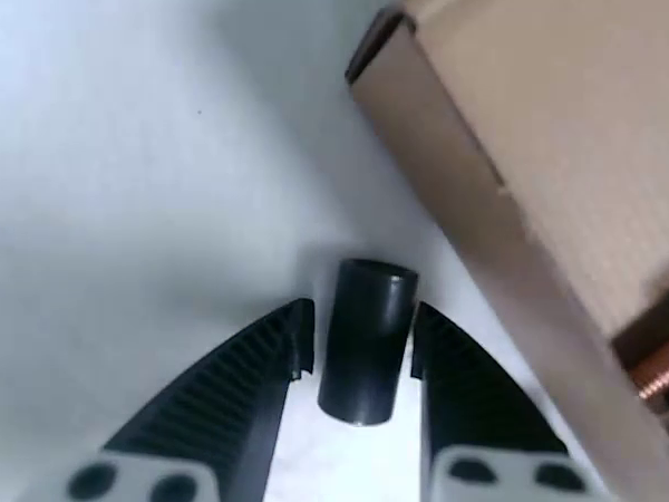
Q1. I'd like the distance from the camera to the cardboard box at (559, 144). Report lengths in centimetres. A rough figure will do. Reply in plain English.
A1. Looking through the camera, the cardboard box at (559, 144) is about 11cm away.

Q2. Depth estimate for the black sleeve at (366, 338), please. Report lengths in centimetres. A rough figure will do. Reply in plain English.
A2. The estimated depth of the black sleeve at (366, 338) from the camera is 13cm.

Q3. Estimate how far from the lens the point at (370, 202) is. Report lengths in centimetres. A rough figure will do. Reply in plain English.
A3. The range from the camera to the point at (370, 202) is 13cm.

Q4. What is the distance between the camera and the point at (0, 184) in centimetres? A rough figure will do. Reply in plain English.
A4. The point at (0, 184) is at a depth of 12cm.

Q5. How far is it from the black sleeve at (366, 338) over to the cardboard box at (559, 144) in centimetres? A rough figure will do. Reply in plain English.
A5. A string stretched from the black sleeve at (366, 338) to the cardboard box at (559, 144) would measure 7cm.

